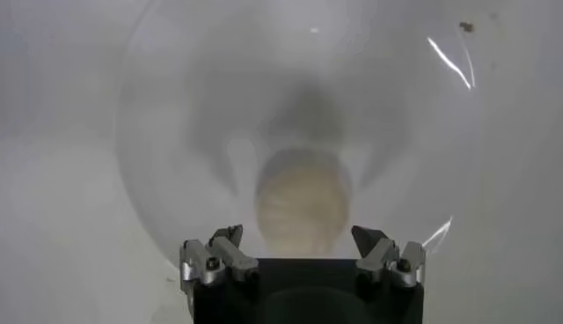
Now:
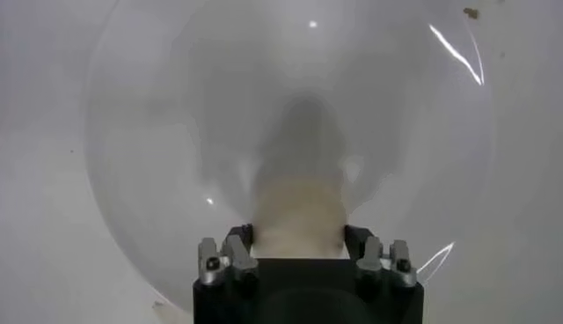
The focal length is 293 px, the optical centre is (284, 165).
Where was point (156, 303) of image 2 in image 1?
[167, 280]
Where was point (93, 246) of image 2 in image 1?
[113, 225]
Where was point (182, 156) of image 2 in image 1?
[198, 146]
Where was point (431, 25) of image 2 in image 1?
[428, 37]
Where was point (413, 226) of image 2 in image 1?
[405, 219]
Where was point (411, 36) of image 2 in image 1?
[410, 45]
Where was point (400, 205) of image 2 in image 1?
[394, 200]
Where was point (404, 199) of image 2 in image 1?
[398, 194]
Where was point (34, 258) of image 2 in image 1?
[59, 233]
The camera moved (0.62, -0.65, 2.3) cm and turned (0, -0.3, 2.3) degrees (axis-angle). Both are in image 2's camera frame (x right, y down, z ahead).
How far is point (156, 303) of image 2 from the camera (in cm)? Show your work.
Same point in image 1: (167, 280)
Lens distortion: small
Without the rotation = (167, 280) rotated by (0, 0.3, -2.3) degrees = (173, 284)
Shift in y = 284 - 303 = -19 px
Pixels from centre = 284 - 165 = 119 px
Depth = (focal length * move down - pixels from centre * move ahead) / shift = (293 * (-0.65) - 119 * 2.3) / (-19) = (-190.45 - 273.7) / (-19) = -464.15 / (-19) = 24.4 cm
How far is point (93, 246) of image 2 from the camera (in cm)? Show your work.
Same point in image 1: (113, 225)
Lens distortion: small
Without the rotation = (113, 225) rotated by (0, 0.3, -2.3) degrees = (118, 232)
Shift in x = 118 - 93 = 25 px
Pixels from centre = 118 - 284 = -166 px
Depth = (focal length * move right - pixels from centre * move ahead) / shift = (293 * 0.62 - (-166) * 2.3) / 25 = (181.66 - (-381.8)) / 25 = 563.46 / 25 = 22.5 cm
